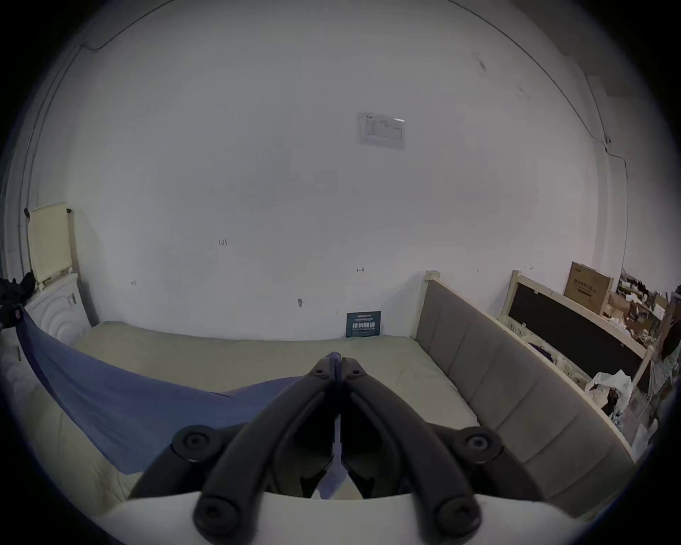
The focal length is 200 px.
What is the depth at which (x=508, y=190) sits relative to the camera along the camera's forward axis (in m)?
0.875

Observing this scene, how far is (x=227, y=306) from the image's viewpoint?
848 millimetres

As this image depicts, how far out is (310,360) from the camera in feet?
2.568

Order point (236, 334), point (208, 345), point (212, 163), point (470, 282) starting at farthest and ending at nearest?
1. point (470, 282)
2. point (236, 334)
3. point (208, 345)
4. point (212, 163)

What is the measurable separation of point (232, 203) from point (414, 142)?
833 mm

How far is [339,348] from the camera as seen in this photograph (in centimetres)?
86.6

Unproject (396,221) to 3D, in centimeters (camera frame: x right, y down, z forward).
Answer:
(24.5, -22.5, 84.8)

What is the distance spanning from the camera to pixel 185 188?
660 mm

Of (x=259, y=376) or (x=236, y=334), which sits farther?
(x=236, y=334)

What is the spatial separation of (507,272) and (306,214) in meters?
1.307

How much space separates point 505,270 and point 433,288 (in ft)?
2.329

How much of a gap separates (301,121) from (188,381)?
3.646 ft

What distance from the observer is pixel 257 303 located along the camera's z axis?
34.23 inches

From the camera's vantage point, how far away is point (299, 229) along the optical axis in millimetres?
801

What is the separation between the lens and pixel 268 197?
0.741m

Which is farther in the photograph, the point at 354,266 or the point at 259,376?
the point at 354,266

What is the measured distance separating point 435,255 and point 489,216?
0.439m

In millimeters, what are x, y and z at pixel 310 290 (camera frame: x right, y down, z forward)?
(-134, 77, 890)

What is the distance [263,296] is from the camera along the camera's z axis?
865 millimetres

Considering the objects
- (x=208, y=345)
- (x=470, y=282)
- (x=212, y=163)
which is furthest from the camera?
(x=470, y=282)

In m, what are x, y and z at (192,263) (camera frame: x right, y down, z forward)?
(-0.677, -0.046, 0.762)

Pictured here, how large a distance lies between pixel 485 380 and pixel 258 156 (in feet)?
3.724

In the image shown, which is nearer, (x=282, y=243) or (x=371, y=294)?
(x=282, y=243)
